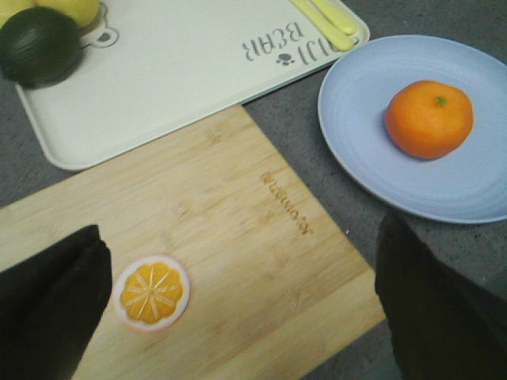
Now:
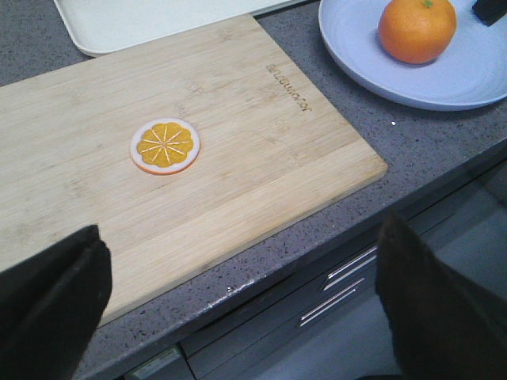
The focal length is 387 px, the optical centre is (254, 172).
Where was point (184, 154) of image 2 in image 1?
[172, 305]
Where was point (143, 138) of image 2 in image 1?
[127, 287]
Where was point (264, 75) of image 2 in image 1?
[258, 188]
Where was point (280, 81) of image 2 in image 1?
[276, 195]
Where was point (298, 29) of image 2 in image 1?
[294, 115]
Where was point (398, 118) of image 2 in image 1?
hidden
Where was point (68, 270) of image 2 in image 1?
on the gripper
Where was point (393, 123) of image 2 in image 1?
hidden
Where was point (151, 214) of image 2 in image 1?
out of view
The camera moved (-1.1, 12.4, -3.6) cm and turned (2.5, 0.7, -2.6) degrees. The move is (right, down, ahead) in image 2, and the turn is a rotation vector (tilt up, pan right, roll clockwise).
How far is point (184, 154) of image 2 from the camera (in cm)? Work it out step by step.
Same point in image 1: (172, 305)
Lens distortion: small
Without the rotation = (172, 305) rotated by (-2.5, -0.7, 2.6) degrees = (159, 321)
Shift in y = 321 − 154 = 167 px
Pixels from centre = 321 − 172 = 149 px
Depth = (focal length × move down − pixels from centre × move ahead) ÷ shift = (387 × 12.4 − 149 × (-3.6)) ÷ 167 = (4798.8 − (-536.4)) ÷ 167 = 5335.2 ÷ 167 = 31.9 cm
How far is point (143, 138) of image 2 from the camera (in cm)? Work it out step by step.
Same point in image 1: (127, 287)
Lens distortion: small
Without the rotation = (127, 287) rotated by (-2.5, -0.7, 2.6) degrees = (114, 300)
Shift in y = 300 − 138 = 162 px
Pixels from centre = 300 − 172 = 128 px
Depth = (focal length × move down − pixels from centre × move ahead) ÷ shift = (387 × 12.4 − 128 × (-3.6)) ÷ 162 = (4798.8 − (-460.8)) ÷ 162 = 5259.6 ÷ 162 = 32.5 cm
